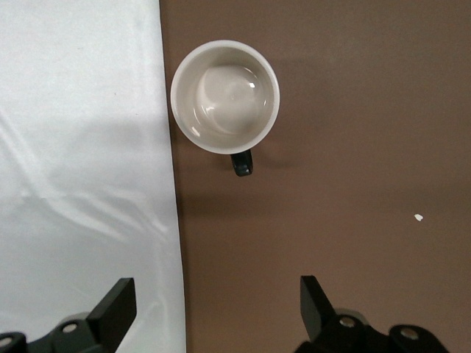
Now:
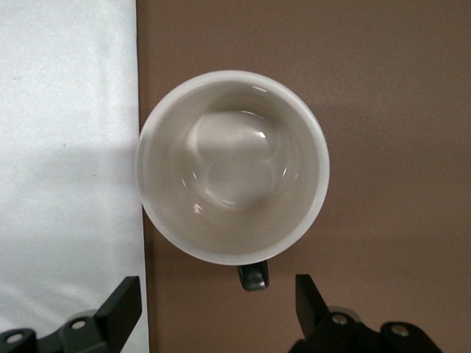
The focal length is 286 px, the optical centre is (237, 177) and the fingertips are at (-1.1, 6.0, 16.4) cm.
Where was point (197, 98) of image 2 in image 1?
[203, 58]
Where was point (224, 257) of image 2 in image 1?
[223, 149]
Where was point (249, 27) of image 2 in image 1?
[236, 4]
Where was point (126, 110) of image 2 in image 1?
[156, 67]
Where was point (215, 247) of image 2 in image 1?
[220, 148]
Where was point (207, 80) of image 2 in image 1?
[209, 46]
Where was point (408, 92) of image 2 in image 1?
[348, 46]
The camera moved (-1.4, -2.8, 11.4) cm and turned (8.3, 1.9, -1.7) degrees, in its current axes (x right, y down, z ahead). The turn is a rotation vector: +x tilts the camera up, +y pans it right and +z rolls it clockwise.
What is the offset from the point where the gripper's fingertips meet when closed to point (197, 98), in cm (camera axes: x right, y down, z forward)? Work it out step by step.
In image 1: (203, 58)
Lens distortion: small
Corrected for the turn = (203, 58) rotated by (-8.3, -1.9, 1.7) degrees = (198, 103)
Parallax in y = 103 - 98 = 5 px, too small to triangulate
Depth ~ 16.2 cm
Right of the camera = (x - centre x) * depth / focal length = (197 - 237) * 16.2 / 286 = -2.3 cm
Down from the camera = (y - centre y) * depth / focal length = (98 - 177) * 16.2 / 286 = -4.5 cm
Offset = (right, down, depth) - fingertips = (-2.3, -4.5, 16.2) - (-1.1, 6.0, 16.4) = (-1.2, -10.5, -0.2) cm
Between the fingers? no
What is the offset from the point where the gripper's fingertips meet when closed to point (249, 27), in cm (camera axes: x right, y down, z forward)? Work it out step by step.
In image 1: (236, 4)
Lens distortion: small
Corrected for the turn = (236, 4) rotated by (-8.3, -1.9, 1.7) degrees = (231, 56)
Parallax in y = 56 - 27 = 29 px
Pixels from centre = 56 - 177 = -121 px
Depth = (focal length * move down - pixels from centre * move ahead) / parallax = (286 * (-2.8) - (-121) * 11.4) / 29 = (-800.8 - (-1379.4)) / 29 = 578.6 / 29 = 20.0 cm
Right of the camera = (x - centre x) * depth / focal length = (249 - 237) * 20.0 / 286 = 0.8 cm
Down from the camera = (y - centre y) * depth / focal length = (27 - 177) * 20.0 / 286 = -10.5 cm
Offset = (right, down, depth) - fingertips = (0.8, -10.5, 20.0) - (-1.1, 6.0, 16.4) = (1.9, -16.5, 3.6) cm
Between the fingers? no
